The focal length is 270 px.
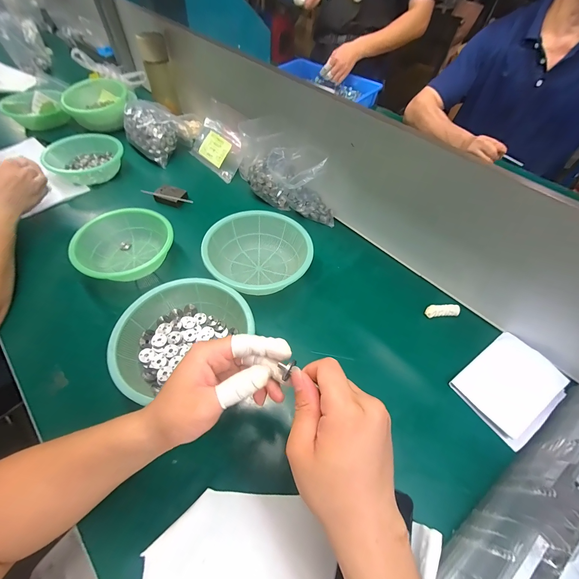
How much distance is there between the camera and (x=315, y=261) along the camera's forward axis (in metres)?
0.539

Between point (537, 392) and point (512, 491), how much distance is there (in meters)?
0.159

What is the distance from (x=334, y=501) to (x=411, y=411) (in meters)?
0.245

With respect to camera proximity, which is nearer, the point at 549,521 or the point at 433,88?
the point at 549,521

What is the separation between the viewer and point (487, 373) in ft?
1.384

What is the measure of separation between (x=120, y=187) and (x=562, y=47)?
1185 millimetres

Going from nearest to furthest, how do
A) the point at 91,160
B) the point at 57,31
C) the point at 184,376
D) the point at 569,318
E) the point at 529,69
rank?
the point at 184,376 < the point at 569,318 < the point at 91,160 < the point at 529,69 < the point at 57,31

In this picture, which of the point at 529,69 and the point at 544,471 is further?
the point at 529,69

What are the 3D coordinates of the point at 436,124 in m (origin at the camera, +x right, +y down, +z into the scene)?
(0.434, -0.486, 0.806)

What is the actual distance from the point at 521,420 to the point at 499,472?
7.5cm

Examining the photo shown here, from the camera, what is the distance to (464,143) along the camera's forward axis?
75.2 cm

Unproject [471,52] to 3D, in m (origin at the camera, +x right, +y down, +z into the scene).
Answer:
(0.538, -0.698, 0.807)

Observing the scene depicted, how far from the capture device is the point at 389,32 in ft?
2.907

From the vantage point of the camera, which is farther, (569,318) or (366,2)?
(366,2)

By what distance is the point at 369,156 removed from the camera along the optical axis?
20.36 inches

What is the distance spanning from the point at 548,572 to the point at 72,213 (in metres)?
0.913

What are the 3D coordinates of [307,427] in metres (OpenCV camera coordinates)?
(0.014, 0.107, 0.212)

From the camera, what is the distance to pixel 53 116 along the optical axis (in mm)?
765

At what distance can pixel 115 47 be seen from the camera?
36.50 inches

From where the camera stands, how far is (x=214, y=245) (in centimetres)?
51.8

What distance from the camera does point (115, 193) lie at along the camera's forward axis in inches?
26.35

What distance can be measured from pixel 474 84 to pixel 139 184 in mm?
1024

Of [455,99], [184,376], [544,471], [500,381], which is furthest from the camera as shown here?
[455,99]
